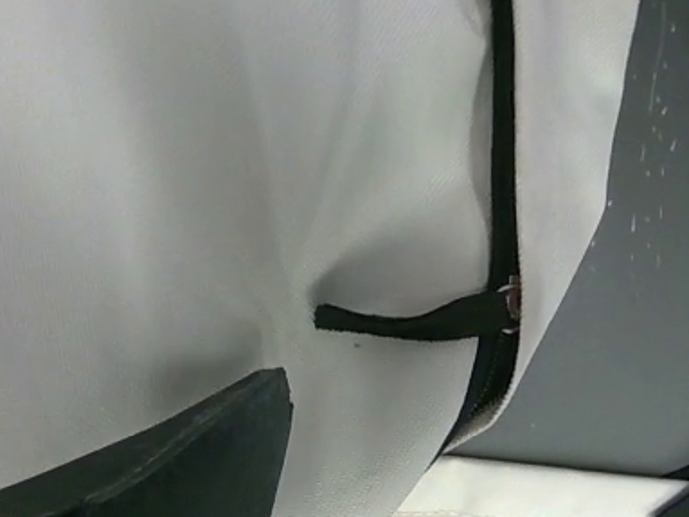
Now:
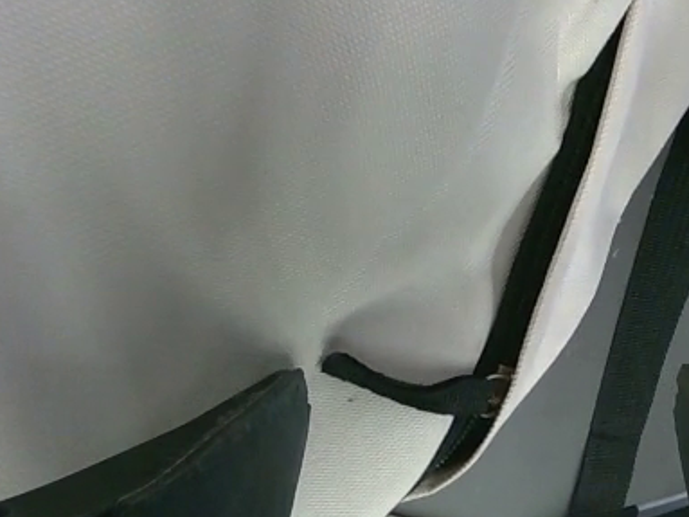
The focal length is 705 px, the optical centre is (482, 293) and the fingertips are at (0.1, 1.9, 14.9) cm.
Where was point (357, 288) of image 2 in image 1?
[327, 235]
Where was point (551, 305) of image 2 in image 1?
[540, 201]
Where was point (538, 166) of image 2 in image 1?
[474, 67]
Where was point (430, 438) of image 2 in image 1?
[456, 367]
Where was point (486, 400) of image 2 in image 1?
[506, 315]
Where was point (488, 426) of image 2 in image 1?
[516, 342]
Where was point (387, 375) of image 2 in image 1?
[382, 315]
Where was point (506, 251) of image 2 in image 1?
[481, 159]
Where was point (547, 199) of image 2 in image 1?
[500, 96]
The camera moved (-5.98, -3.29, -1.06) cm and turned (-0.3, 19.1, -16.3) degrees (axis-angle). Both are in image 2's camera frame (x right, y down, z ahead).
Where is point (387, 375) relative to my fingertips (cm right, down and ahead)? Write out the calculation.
Match in image 1: (382, 315)
Lens distortion: small
Corrected for the turn = (382, 315) rotated by (0.3, -19.1, 16.3) degrees = (122, 245)
Shift in x = 122 - 387 = -265 px
Pixels from centre = 122 - 482 = -360 px
Depth = (focal length * move right - pixels from centre * move ahead) / shift = (705 * (-5.98) - (-360) * (-1.06)) / (-265) = (-4215.9 - 381.6) / (-265) = -4597.5 / (-265) = 17.3 cm
Right of the camera = (x - centre x) * depth / focal length = (387 - 482) * 17.3 / 705 = -2.3 cm
Down from the camera = (y - centre y) * depth / focal length = (375 - 293) * 17.3 / 705 = 2.0 cm
From the fingertips = (right, down, depth) - fingertips = (-2.3, 2.0, 17.3) - (0.1, 1.9, 14.9) = (-2.4, 0.1, 2.4) cm
Is that point where the fingertips would close? no
